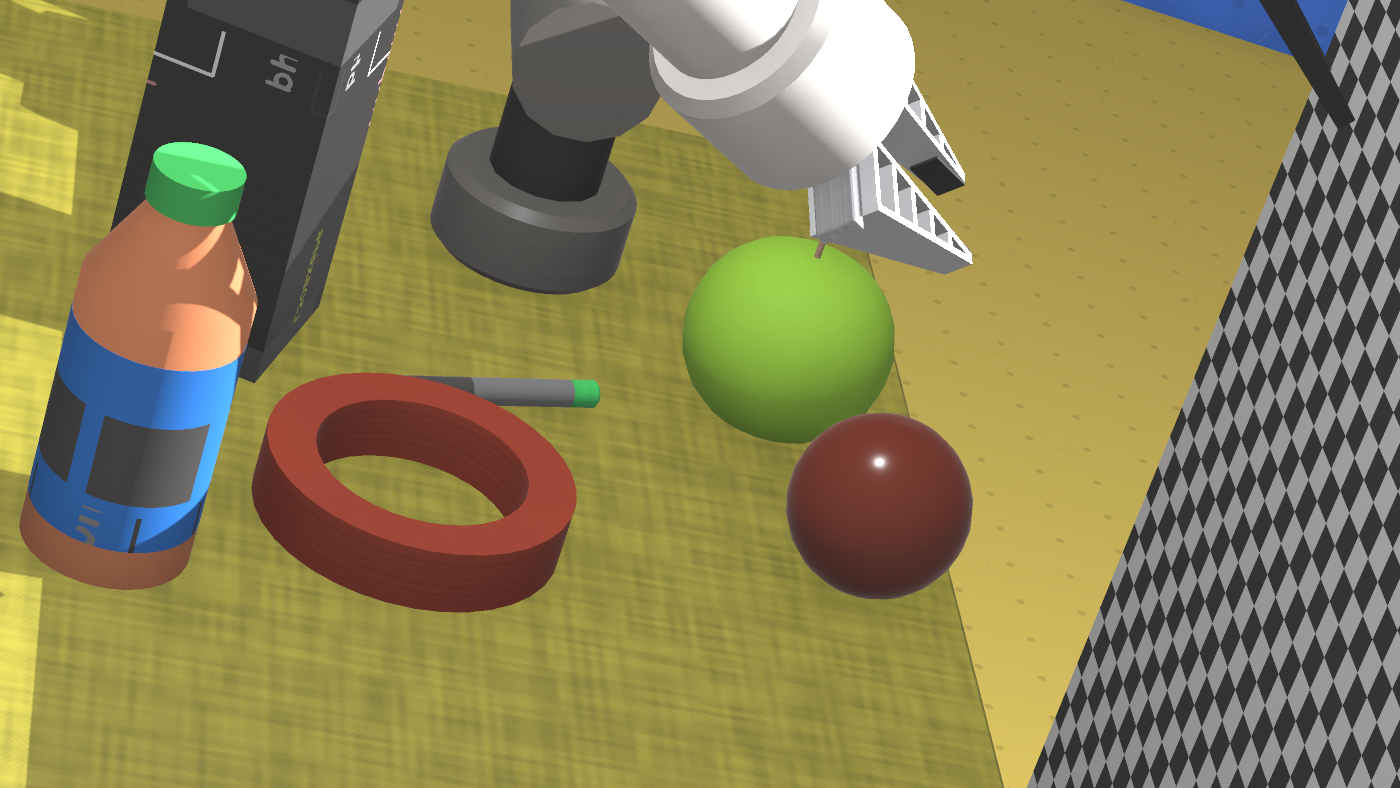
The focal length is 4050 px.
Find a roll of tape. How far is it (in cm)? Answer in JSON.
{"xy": [400, 543], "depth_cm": 135.5}
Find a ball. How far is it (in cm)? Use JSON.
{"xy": [879, 506], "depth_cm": 141.3}
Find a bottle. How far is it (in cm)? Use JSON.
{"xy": [144, 380], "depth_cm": 128.6}
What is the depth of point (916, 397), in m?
3.060
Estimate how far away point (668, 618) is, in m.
1.408
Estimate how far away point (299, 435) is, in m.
1.394
